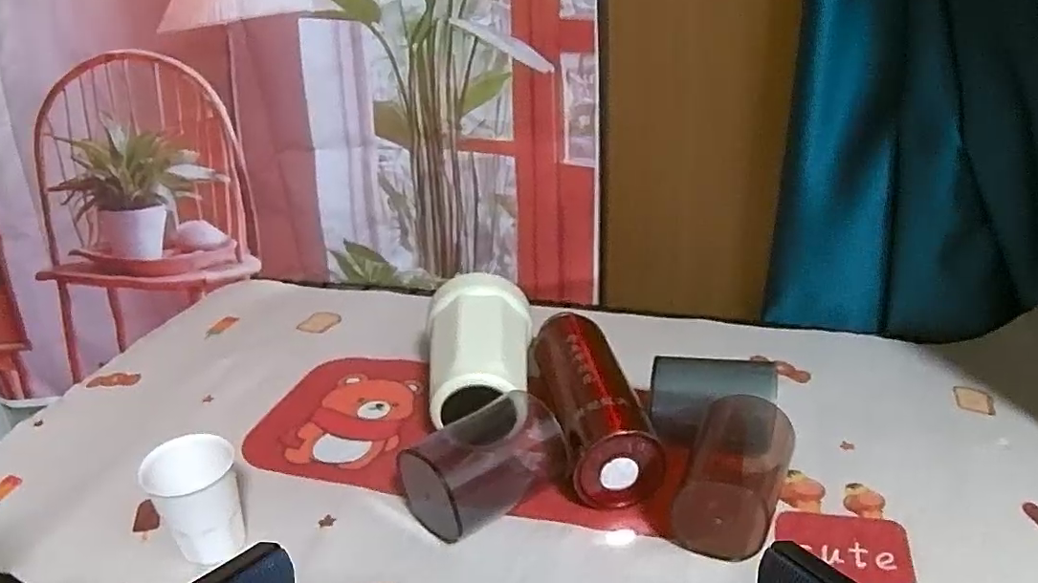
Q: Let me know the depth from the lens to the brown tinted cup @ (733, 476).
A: Approx. 39.5 centimetres.
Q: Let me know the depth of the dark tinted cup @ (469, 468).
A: Approx. 41.8 centimetres.
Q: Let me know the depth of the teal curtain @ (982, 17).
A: Approx. 41.5 centimetres.
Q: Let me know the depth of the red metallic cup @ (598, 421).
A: Approx. 45.1 centimetres.
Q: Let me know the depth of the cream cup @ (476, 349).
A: Approx. 51.3 centimetres.
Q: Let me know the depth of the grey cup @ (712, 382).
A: Approx. 48.2 centimetres.
